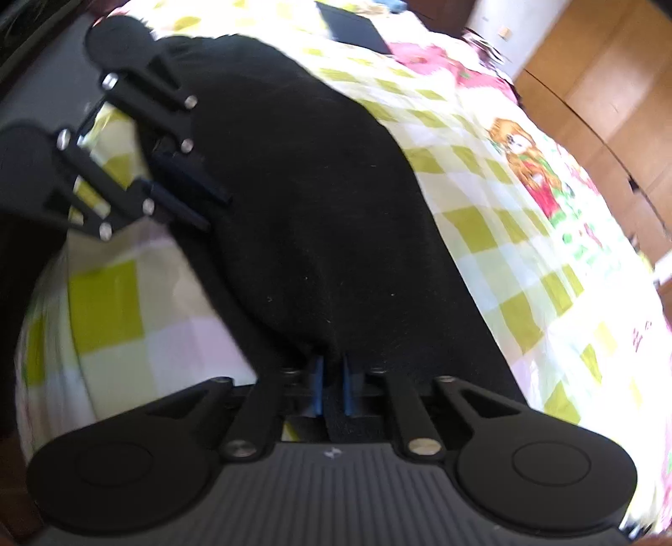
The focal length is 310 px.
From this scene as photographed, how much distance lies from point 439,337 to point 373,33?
2.938 ft

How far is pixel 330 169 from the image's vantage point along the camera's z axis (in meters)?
0.226

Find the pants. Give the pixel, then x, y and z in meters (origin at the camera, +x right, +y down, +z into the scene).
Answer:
[311, 202], at (-0.014, -0.051, 0.200)

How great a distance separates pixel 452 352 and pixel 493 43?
7.214ft

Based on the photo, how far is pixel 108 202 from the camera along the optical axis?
0.385 feet

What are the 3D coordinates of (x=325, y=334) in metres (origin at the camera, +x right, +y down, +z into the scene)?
(-0.003, 0.025, 0.141)

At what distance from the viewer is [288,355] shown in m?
0.146

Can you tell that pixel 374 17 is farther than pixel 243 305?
Yes

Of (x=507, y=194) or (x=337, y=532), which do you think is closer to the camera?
(x=337, y=532)

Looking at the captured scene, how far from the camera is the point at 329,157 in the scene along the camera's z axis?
233 mm

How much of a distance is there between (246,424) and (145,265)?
0.128 metres

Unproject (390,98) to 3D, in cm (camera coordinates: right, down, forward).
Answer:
(9.1, -28.4, 42.4)

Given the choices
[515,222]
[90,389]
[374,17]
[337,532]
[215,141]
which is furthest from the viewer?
[374,17]

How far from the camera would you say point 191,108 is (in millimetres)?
143

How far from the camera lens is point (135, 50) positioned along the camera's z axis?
0.103 meters

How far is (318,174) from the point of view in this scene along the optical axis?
0.218 m

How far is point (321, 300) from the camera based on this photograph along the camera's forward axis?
155 millimetres

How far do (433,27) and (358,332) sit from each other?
1.531 m
